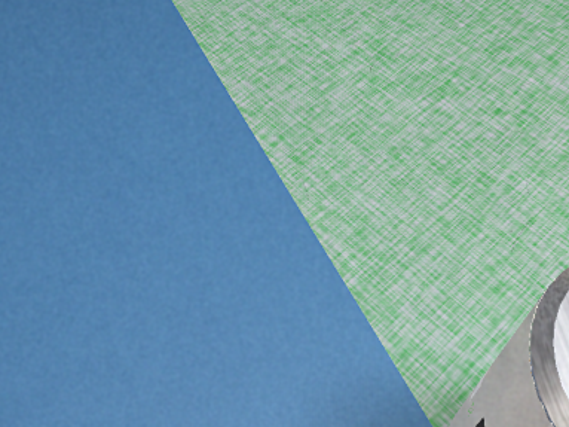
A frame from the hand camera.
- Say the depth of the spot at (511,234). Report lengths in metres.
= 0.319
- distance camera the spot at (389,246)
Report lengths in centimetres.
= 31.6
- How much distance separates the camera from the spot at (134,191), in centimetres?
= 33.2
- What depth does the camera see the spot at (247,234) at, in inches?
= 12.6
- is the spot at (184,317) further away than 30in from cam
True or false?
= False
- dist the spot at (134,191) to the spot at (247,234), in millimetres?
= 60
